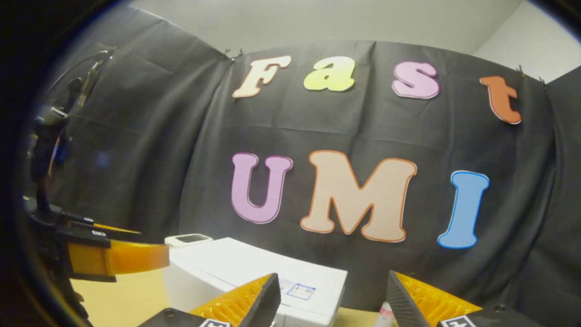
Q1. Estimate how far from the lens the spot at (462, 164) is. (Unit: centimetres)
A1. 48.7

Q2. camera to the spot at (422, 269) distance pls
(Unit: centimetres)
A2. 47.2

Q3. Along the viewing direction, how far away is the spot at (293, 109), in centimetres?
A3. 78.8

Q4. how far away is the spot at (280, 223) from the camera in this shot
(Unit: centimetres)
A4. 71.1

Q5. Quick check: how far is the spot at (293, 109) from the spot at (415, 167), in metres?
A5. 0.515

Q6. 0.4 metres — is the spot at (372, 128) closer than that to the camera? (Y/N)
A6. N

